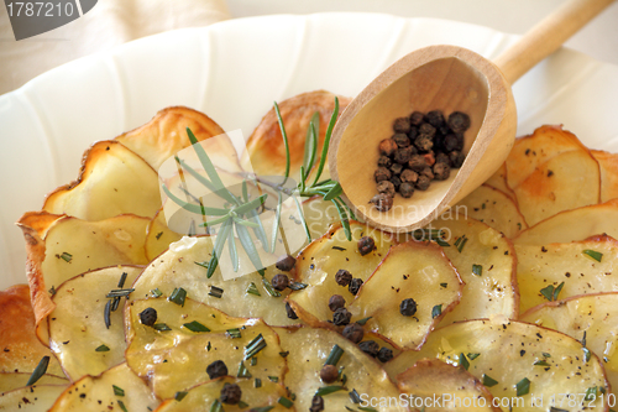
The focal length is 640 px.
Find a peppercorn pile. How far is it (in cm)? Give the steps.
Pixel: (418, 155)
Edges: (370, 201), (464, 113)
Size in the image = sqrt((464 - 370)**2 + (201 - 113)**2) = 129 px
Actual size ~ 4.3 cm
Depth = focal length * actual size / size in the image = 640 * 4.3 / 129 = 21.3 cm
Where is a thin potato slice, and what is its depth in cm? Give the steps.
Pixel: (194, 348)
Edges: (127, 340), (279, 350)
Size in the image = sqrt((279 - 127)**2 + (350 - 340)**2) = 152 px
Actual size ~ 4.0 cm
Depth = focal length * actual size / size in the image = 640 * 4.0 / 152 = 16.8 cm
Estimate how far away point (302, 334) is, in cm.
17.7
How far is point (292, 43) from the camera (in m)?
0.250
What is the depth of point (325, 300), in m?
0.185
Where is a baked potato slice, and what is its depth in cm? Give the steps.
Pixel: (517, 363)
Edges: (391, 360), (608, 385)
Size in the image = sqrt((608 - 391)**2 + (385 - 360)**2) = 218 px
Actual size ~ 5.9 cm
Depth = focal length * actual size / size in the image = 640 * 5.9 / 218 = 17.3 cm
